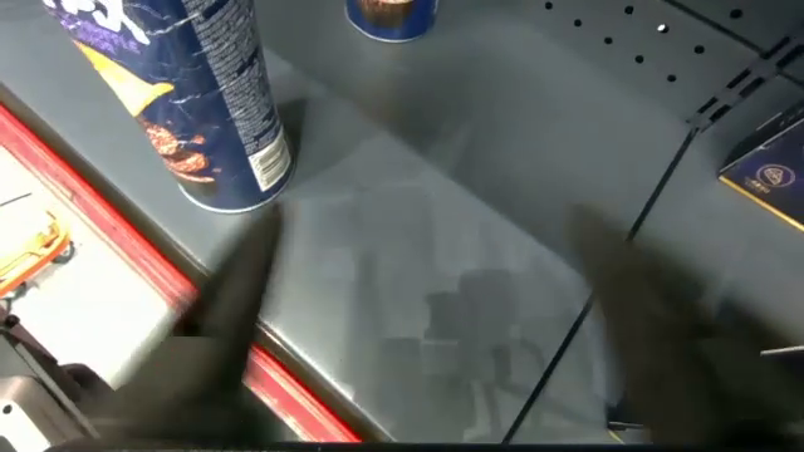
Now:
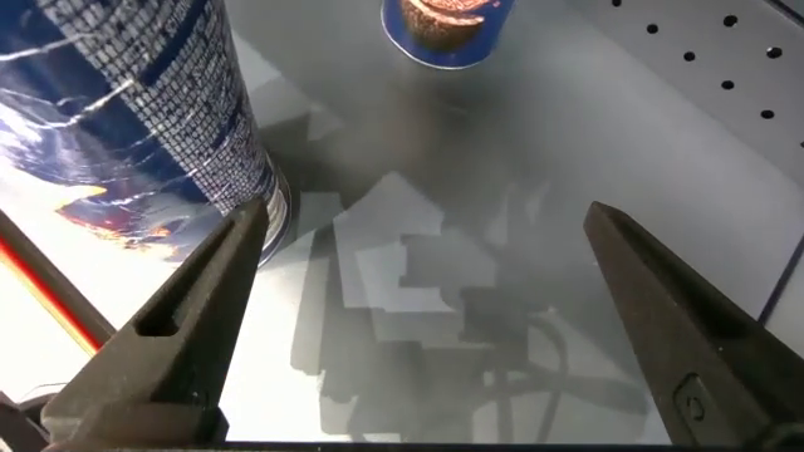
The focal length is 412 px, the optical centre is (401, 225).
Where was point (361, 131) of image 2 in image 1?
[329, 87]
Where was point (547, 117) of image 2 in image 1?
[476, 73]
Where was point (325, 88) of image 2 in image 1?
[301, 59]
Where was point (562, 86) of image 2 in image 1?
[488, 51]
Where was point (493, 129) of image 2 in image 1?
[432, 83]
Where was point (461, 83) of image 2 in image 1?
[407, 52]
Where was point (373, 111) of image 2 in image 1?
[338, 73]
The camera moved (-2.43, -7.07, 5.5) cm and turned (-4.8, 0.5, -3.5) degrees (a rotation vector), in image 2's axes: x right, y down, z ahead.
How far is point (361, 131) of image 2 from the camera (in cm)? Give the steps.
Match in image 1: (329, 87)
Lens distortion: small
Without the rotation = (329, 87) rotated by (4.8, -0.5, 3.5) degrees = (333, 43)
Disparity in y = 43 - 131 = -88 px
Pixels from centre = 43 - 225 = -182 px
Depth = (focal length * move down - pixels from centre * move ahead) / disparity = (412 * (-7.07) - (-182) * 5.5) / (-88) = (-2912.84 - (-1001)) / (-88) = -1911.84 / (-88) = 21.7 cm
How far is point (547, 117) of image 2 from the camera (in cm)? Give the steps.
Match in image 1: (476, 73)
Lens distortion: small
Without the rotation = (476, 73) rotated by (4.8, -0.5, 3.5) degrees = (485, 38)
Disparity in y = 38 - 117 = -79 px
Pixels from centre = 38 - 225 = -187 px
Depth = (focal length * move down - pixels from centre * move ahead) / disparity = (412 * (-7.07) - (-187) * 5.5) / (-79) = (-2912.84 - (-1028.5)) / (-79) = -1884.34 / (-79) = 23.9 cm
